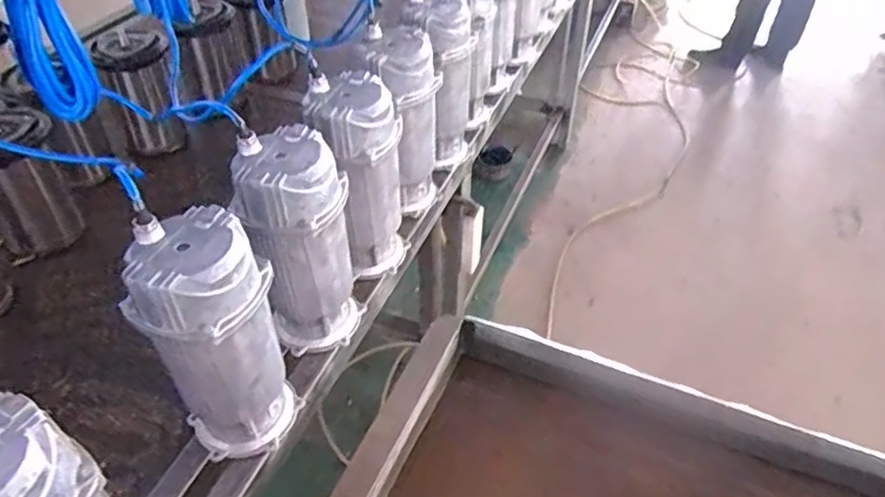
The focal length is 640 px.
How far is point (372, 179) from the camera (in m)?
0.895
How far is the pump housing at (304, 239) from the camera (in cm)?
85.4
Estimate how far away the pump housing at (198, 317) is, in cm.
73.1
